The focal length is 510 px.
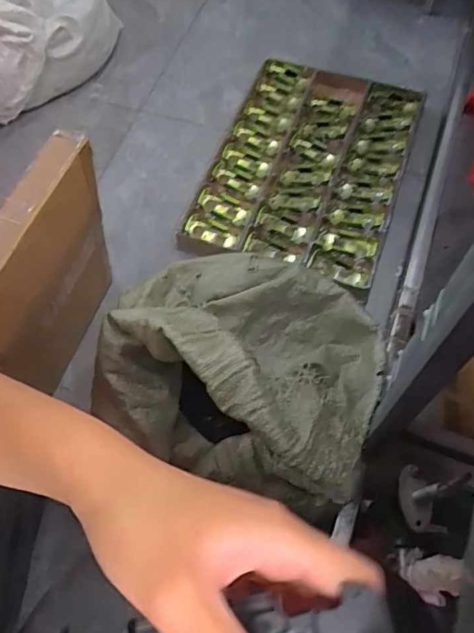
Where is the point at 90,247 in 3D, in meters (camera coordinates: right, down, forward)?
(-0.266, -0.125, 0.924)

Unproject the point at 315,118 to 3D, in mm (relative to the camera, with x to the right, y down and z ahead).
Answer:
(205, -519, 1339)

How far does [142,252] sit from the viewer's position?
1.18 m

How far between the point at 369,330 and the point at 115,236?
0.70 meters

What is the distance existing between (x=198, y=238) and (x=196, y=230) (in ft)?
0.07

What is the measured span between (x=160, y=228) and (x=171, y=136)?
30.7cm

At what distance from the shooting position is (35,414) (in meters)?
0.22

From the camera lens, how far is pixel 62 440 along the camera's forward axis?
208 mm

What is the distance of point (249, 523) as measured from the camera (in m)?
0.18

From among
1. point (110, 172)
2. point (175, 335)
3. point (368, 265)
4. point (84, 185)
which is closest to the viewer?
point (175, 335)

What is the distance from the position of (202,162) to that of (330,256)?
425 mm

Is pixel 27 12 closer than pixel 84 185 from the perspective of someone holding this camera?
No

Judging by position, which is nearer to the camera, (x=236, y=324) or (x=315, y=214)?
(x=236, y=324)

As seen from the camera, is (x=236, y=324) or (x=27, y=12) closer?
(x=236, y=324)

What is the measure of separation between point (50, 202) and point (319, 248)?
627mm

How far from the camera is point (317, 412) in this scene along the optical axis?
2.057 feet

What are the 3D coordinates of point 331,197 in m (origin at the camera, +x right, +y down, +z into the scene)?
(0.226, -0.286, 1.224)

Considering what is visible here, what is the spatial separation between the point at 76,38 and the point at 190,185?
0.48 metres

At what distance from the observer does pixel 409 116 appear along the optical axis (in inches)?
52.62

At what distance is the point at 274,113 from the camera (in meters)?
1.36

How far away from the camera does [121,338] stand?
0.70 metres

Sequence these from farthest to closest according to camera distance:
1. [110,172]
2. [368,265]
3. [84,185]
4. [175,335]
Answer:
[110,172], [368,265], [84,185], [175,335]

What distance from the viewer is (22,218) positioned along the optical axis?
686 mm
